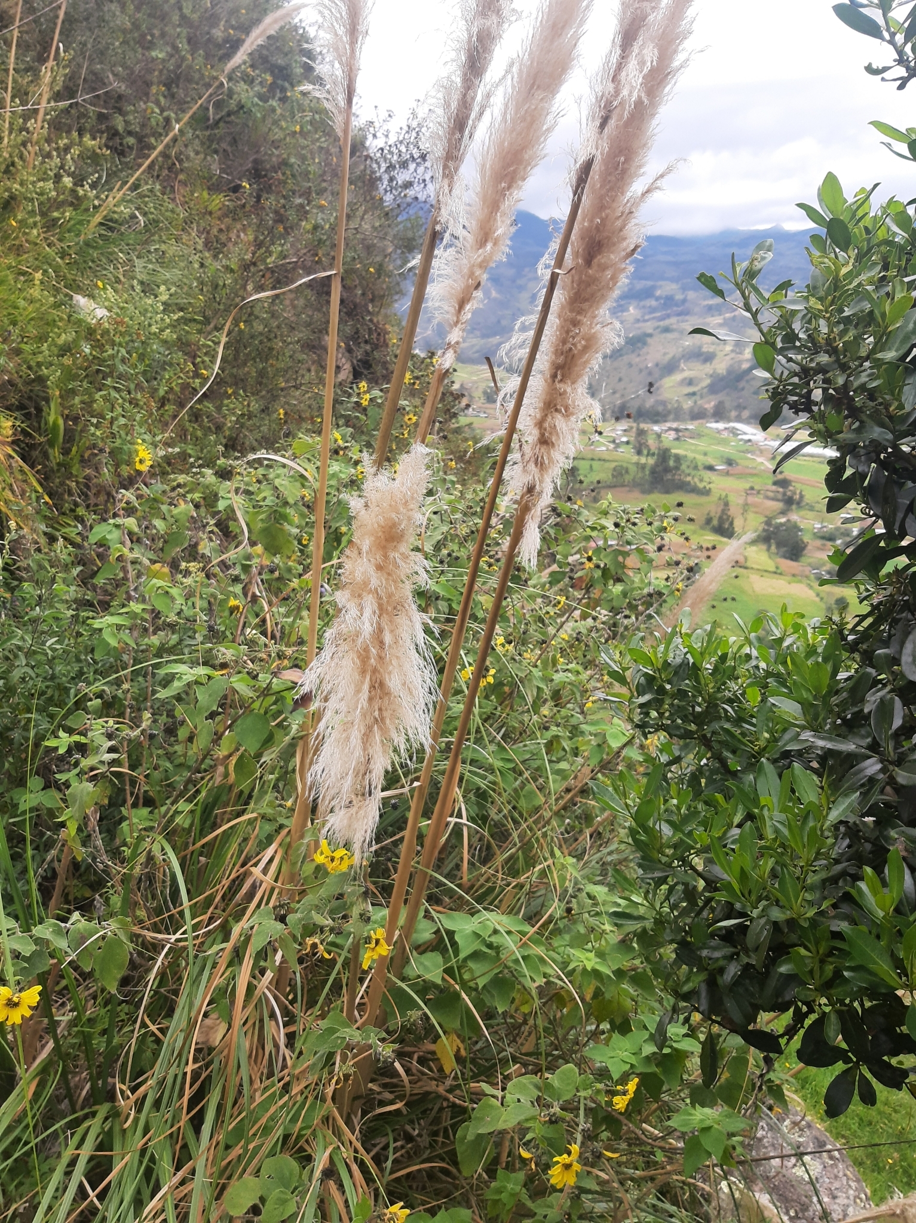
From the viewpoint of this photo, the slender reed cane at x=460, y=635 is 132 centimetres away.
